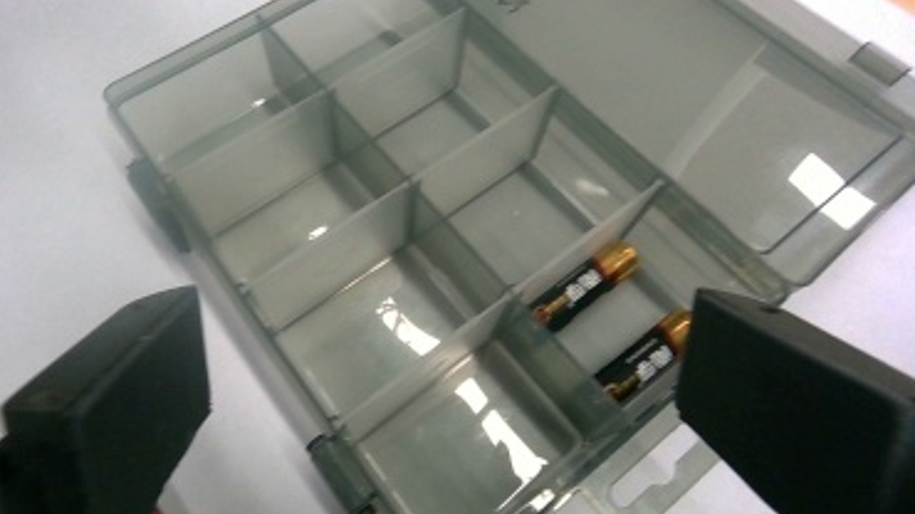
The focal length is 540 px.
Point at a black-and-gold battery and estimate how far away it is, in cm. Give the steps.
Pixel: (646, 357)
Opposite edges: (639, 341), (664, 372)
Span in pixels = sqrt((664 - 639)^2 + (372 - 341)^2) = 40 px
Real span: about 1.2 cm
Distance from the camera = focal length * real span / span in pixels = 540 * 1.2 / 40 = 16.2 cm
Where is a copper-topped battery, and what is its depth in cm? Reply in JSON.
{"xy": [612, 265], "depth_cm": 18.7}
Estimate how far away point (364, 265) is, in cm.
19.8
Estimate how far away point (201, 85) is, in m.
0.209
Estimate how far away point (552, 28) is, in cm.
24.8
